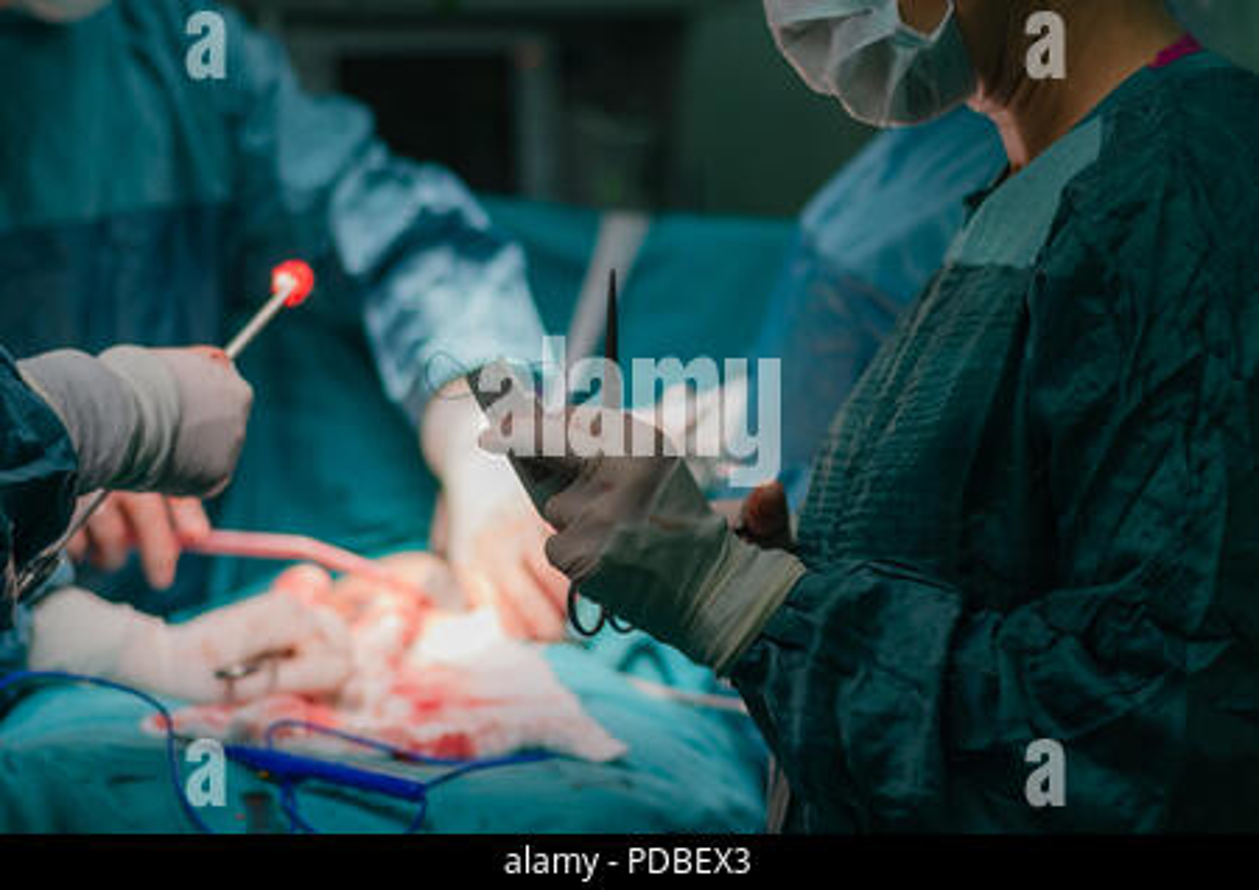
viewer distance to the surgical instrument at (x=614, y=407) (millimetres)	870
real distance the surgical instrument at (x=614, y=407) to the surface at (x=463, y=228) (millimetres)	597
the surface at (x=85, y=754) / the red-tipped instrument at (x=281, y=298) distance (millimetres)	295
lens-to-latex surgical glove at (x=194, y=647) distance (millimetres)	1061
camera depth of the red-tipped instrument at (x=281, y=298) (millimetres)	1036
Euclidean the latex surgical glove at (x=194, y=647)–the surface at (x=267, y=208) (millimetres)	352
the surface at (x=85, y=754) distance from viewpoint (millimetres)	974
